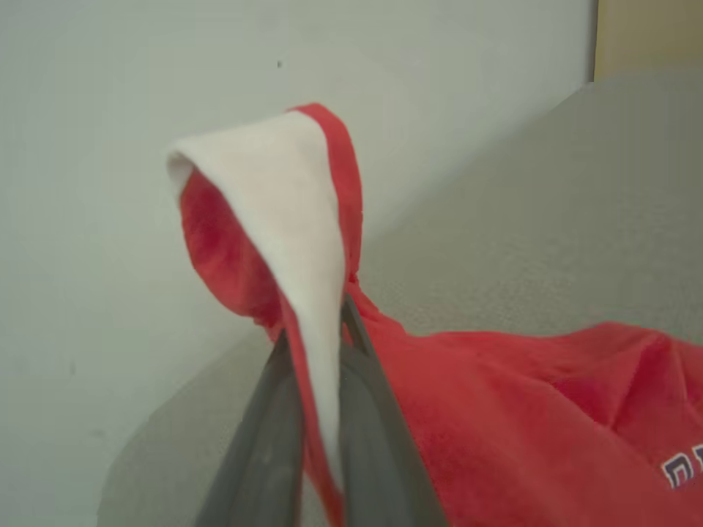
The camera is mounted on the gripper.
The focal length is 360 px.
How far is the point at (45, 200) from me, looking through this camera in millimetres? Digits only.
Answer:
314
Work out how far the point at (45, 200) is from the point at (151, 460). Answer in millimetres. Digits only.
Answer:
251
What's the depth of the point at (696, 322) in this frame in millimetres? Digits only.
Answer:
205
Would you say the point at (151, 460) or the point at (416, 89) is farther from the camera?
Answer:
point at (416, 89)
How far is the point at (190, 355) from me, looking through this camera in millimetres? Digits only.
Answer:
441
